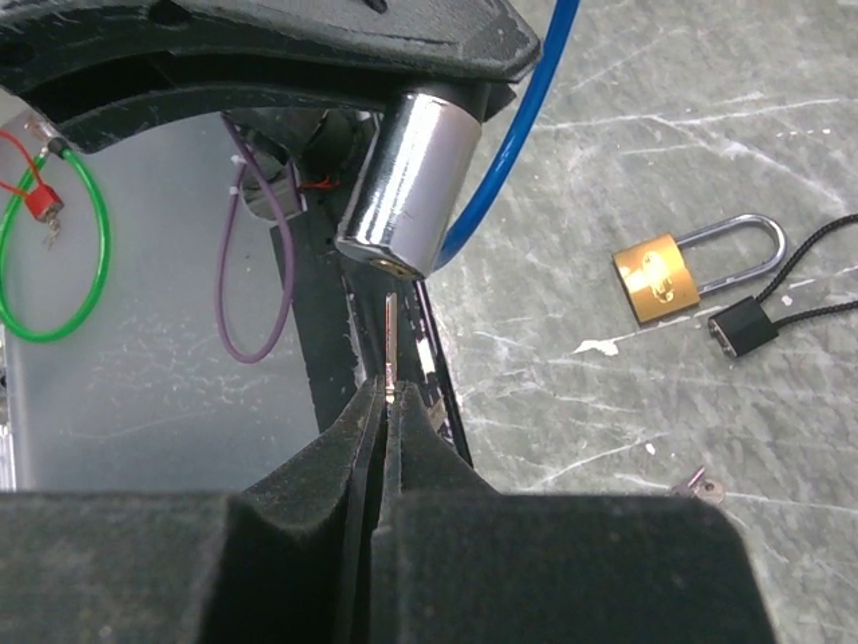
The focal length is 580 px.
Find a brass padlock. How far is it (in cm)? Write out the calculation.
Position in the image: (660, 287)
Edges: (625, 289), (783, 233)
Span in pixels = √((783 - 625)² + (289 - 233)²) = 168 px
Actual span ≈ 11.6 cm
Distance = focal length × actual span / span in pixels = 580 × 11.6 / 168 = 40.0 cm
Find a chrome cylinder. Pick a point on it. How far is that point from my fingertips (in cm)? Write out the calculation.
Where the fingertips would meet: at (390, 392), depth ≈ 14.9 cm
Chrome cylinder: at (396, 222), depth ≈ 13.2 cm
Forward = object depth - fingertip depth = 13.2 - 14.9 = -1.7 cm
Right of the fingertips ≈ 0.2 cm
Down from the fingertips ≈ -4.1 cm
Total distance = √(forward² + right² + down²) = √((-1.7)² + 0.2² + (-4.1)²) = 4.4 cm
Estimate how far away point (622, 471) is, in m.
0.431
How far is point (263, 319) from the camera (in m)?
0.556
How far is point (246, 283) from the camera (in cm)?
56.9
